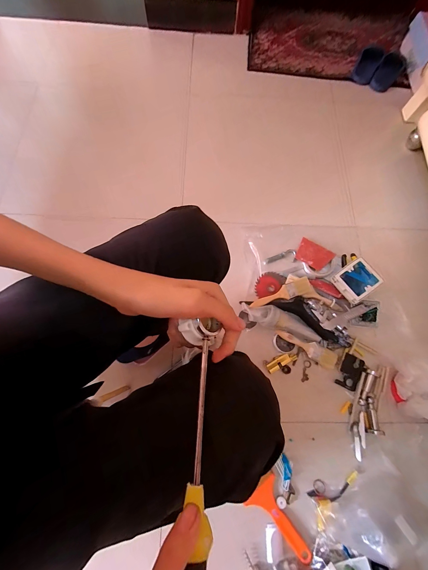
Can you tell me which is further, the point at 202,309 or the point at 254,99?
the point at 254,99

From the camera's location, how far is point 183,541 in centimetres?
12.4

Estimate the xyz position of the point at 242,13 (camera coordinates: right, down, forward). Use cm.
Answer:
(12.4, -117.3, 100.7)

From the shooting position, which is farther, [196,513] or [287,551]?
[287,551]

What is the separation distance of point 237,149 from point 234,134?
0.078 m

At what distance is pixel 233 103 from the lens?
3.672ft

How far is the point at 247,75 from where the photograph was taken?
3.407 ft

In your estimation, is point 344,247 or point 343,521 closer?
point 343,521

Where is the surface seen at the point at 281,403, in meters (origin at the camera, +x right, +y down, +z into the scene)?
(0.186, 0.328, 0.644)

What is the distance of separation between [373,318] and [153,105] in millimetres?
1660

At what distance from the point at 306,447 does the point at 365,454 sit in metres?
0.159

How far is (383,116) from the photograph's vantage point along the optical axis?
972 mm

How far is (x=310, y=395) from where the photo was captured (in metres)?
0.650

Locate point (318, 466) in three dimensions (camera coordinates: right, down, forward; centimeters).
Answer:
(27.3, 47.2, 60.7)

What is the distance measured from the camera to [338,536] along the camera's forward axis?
0.543 m

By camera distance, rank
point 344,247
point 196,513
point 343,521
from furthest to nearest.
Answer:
point 344,247
point 343,521
point 196,513

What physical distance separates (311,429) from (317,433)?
0.053 ft

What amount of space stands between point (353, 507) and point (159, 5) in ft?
6.131

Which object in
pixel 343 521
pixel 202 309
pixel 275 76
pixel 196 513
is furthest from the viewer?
pixel 275 76

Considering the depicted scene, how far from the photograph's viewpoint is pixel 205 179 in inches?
54.61

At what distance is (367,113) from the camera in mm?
1003

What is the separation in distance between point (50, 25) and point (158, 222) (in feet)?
5.320

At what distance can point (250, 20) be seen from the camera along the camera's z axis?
1062mm
